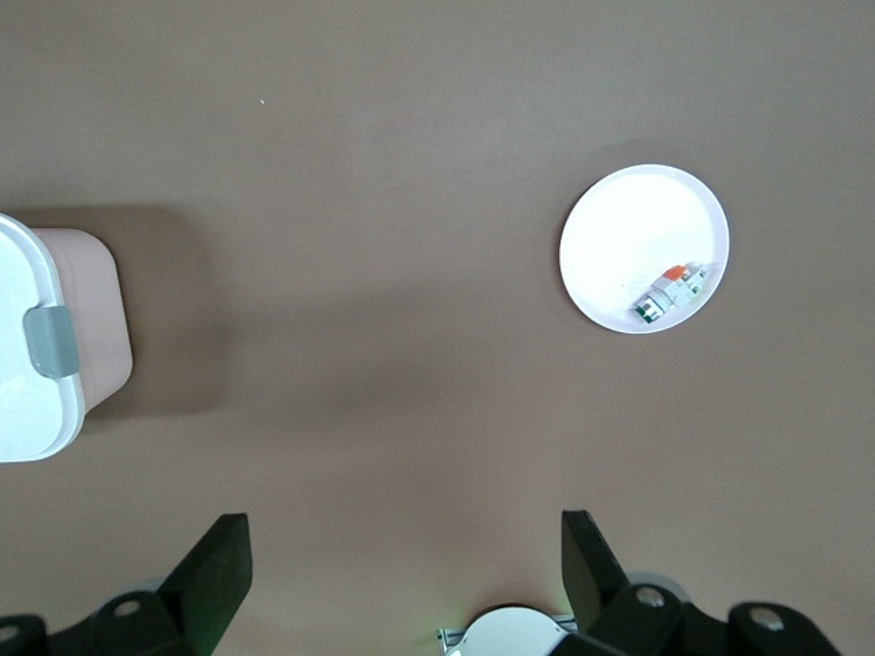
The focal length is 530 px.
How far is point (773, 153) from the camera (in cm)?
56.6
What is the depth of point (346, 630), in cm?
72.5
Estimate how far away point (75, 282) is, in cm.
51.7
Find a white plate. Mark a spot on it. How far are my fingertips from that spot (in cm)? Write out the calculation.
Where the fingertips would meet: pixel (405, 522), depth ≈ 16.4 cm
White plate: pixel (651, 217), depth ≈ 58.0 cm
Ahead = object depth − fingertip depth = 58.0 − 16.4 = 41.6 cm
Right of the fingertips ≈ 24.3 cm
Down from the fingertips ≈ -18.3 cm
Distance = √(ahead² + right² + down²) = √(41.6² + 24.3² + (-18.3)²) = 51.5 cm
